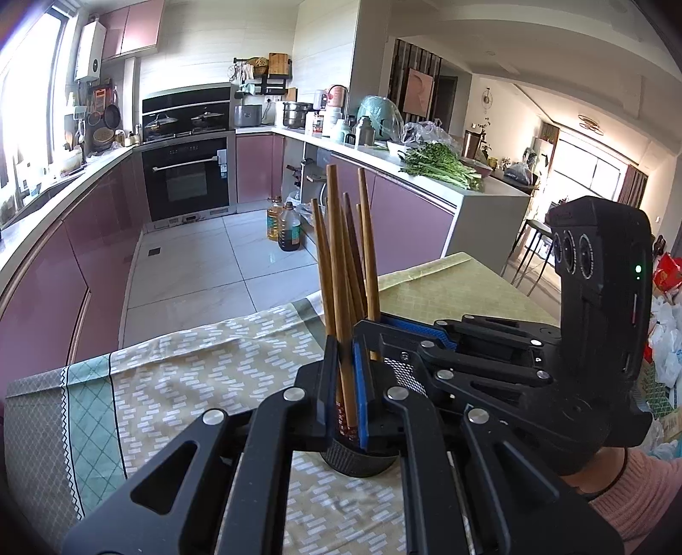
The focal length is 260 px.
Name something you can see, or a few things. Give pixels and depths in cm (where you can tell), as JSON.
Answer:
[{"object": "cup", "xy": [358, 459], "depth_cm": 15.6}, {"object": "patterned cloth", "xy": [192, 384], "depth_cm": 23.4}, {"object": "pink sleeve", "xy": [640, 500]}]

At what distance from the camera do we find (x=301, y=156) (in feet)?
5.584

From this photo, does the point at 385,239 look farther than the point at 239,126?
No

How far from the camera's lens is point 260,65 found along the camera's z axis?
6.240 ft

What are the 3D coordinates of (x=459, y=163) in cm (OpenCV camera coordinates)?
(40.1, -39.0, 78.4)

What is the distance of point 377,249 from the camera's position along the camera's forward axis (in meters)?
1.141

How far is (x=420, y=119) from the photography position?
128.95 inches

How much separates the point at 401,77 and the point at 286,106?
6.972 ft

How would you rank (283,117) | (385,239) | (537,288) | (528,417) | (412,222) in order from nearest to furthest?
(528,417)
(412,222)
(385,239)
(283,117)
(537,288)

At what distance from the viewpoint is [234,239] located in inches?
75.50

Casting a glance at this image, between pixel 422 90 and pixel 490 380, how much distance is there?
13.664 feet

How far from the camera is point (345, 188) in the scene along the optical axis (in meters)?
1.259

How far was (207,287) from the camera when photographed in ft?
4.731

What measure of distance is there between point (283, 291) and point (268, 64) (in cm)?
232.3

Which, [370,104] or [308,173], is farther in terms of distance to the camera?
[308,173]

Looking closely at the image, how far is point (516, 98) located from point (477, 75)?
1.500 m

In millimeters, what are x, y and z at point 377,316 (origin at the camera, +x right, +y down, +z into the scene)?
(21, 25, 163)

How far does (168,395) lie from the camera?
21.7 cm
